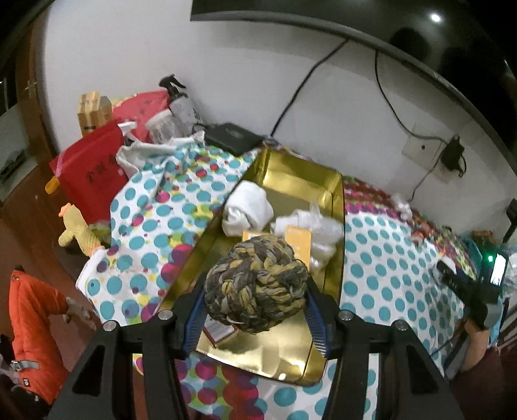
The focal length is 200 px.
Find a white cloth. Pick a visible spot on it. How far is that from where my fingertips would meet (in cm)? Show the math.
Where the fingertips would meet: pixel (254, 274), depth ≈ 13.1 cm
White cloth: pixel (248, 210), depth ≈ 22.6 cm
Forward = object depth − fingertip depth = 22.6 − 13.1 = 9.5 cm
Right of the fingertips ≈ -0.7 cm
Down from the fingertips ≈ -4.9 cm
Straight-line distance = √(forward² + right² + down²) = √(9.5² + (-0.7)² + (-4.9)²) = 10.7 cm
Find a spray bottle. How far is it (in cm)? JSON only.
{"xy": [182, 108], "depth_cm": 40.4}
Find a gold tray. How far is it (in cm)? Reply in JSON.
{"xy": [282, 353], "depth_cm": 17.6}
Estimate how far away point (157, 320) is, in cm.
6.6
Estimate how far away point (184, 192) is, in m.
0.31
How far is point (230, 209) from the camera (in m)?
0.23
